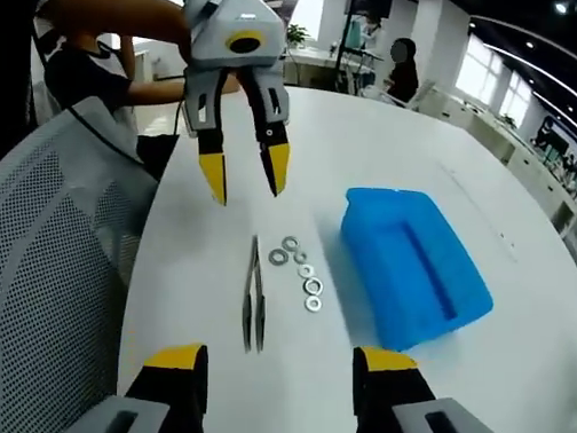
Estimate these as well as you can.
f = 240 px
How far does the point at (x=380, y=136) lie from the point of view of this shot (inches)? It's 21in away.
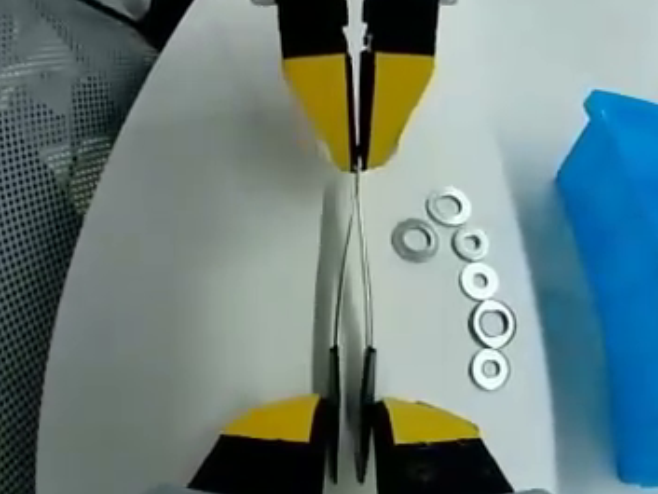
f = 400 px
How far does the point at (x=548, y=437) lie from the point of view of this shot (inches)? It's 5in away.
